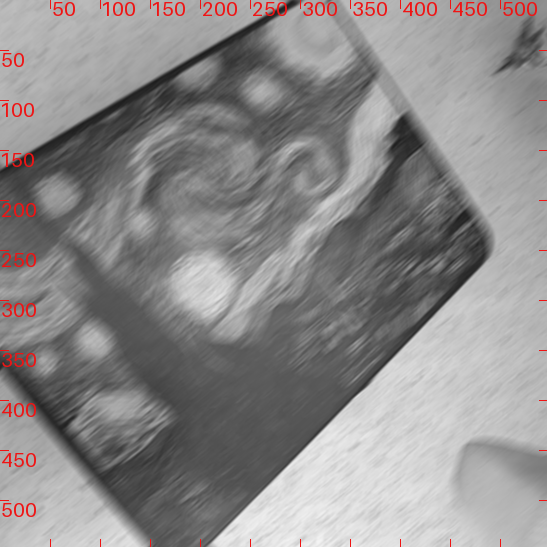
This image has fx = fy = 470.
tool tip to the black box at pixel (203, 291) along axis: 12.1 cm
